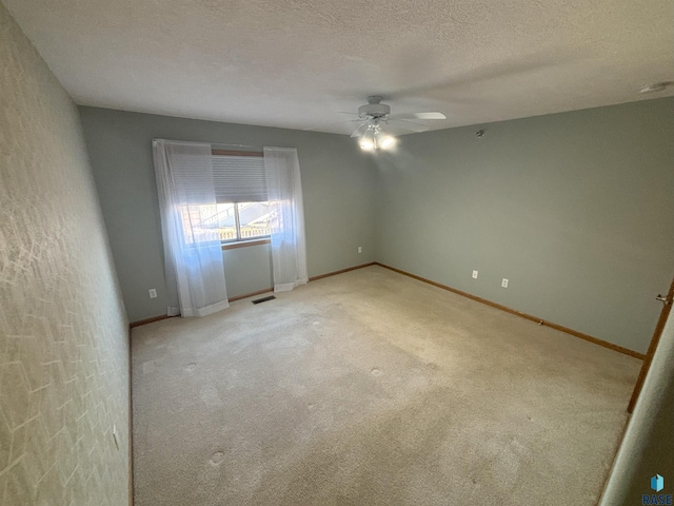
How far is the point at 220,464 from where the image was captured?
159 centimetres

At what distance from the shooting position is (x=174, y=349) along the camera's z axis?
267cm

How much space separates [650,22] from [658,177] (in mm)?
1808

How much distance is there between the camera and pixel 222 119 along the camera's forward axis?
10.0 ft

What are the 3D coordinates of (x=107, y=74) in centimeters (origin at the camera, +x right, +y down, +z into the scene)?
(-149, -116, 175)

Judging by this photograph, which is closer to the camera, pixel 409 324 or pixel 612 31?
pixel 612 31

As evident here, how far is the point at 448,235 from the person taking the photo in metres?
3.93

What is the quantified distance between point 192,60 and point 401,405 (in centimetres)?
264

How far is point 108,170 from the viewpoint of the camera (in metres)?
2.69

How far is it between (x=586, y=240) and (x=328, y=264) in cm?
330

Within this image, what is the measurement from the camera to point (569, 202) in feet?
9.02

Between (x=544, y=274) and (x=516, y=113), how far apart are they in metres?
1.77

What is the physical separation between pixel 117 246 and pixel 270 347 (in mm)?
1955

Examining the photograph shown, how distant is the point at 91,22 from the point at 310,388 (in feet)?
8.15

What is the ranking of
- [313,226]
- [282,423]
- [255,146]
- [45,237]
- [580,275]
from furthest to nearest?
[313,226]
[255,146]
[580,275]
[282,423]
[45,237]

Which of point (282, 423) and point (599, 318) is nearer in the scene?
point (282, 423)

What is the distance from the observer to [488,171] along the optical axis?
3.34 m

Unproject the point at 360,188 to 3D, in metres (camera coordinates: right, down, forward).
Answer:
(0.41, -1.13, 4.69)

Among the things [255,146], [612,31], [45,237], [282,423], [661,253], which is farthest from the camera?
[255,146]

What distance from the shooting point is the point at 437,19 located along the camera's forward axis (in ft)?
3.74

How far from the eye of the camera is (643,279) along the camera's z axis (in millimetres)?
2430

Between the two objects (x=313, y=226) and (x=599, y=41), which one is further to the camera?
(x=313, y=226)

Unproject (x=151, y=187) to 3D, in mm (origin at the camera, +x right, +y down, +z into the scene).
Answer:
(-2028, -718, 2932)
